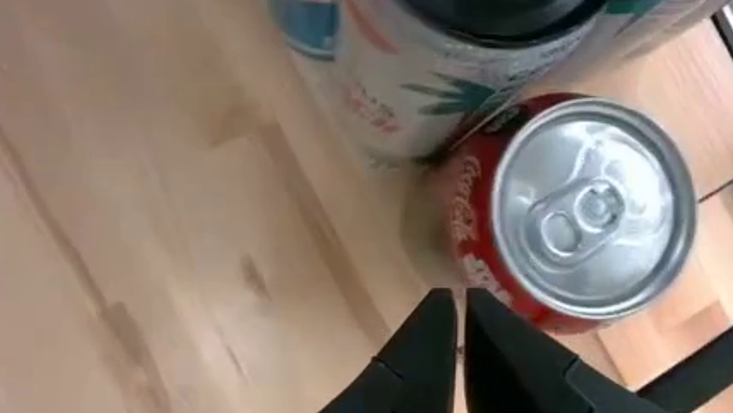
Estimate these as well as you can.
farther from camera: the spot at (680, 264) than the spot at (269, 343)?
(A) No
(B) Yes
A
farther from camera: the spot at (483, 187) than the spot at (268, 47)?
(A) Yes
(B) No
B
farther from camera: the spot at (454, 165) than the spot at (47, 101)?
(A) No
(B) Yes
A
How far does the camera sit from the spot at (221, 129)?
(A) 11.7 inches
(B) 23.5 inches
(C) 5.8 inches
A
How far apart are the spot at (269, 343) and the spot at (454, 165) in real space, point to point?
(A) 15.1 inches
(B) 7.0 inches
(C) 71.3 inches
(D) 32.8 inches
B
